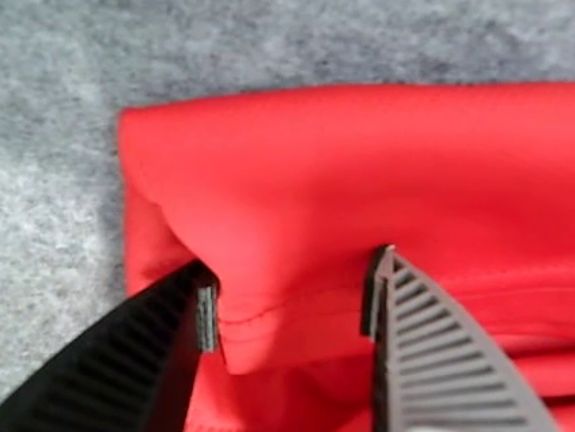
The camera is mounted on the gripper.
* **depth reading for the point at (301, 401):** 14.4 cm
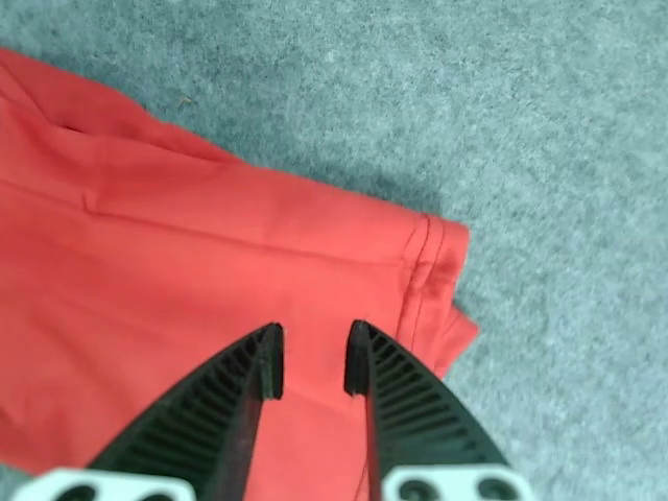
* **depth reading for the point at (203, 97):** 19.7 cm
